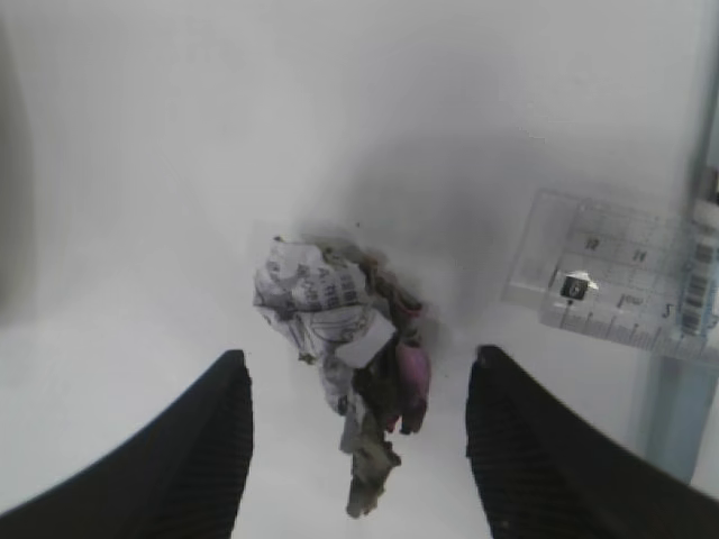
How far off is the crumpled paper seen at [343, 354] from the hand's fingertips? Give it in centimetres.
0.5 centimetres.
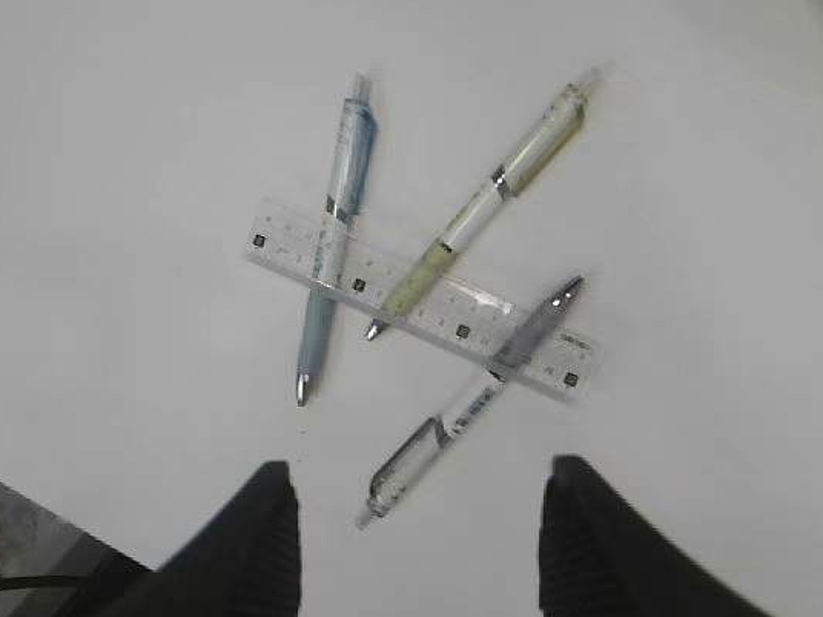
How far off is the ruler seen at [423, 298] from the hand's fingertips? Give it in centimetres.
21.3 centimetres.
